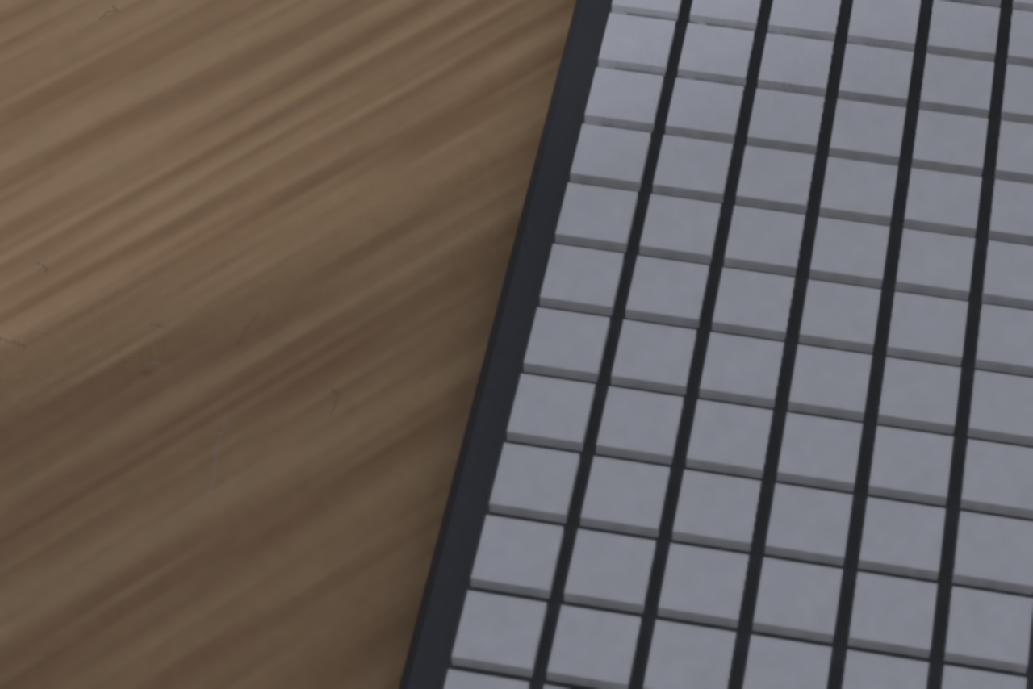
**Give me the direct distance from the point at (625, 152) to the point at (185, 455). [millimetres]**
123 mm

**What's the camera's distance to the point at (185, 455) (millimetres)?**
577 mm

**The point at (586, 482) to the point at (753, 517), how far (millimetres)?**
36 mm

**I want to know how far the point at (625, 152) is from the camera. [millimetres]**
612 mm

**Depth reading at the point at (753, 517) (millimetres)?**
545 mm

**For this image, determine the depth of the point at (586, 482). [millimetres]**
555 mm

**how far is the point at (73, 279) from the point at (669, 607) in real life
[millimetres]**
167 mm

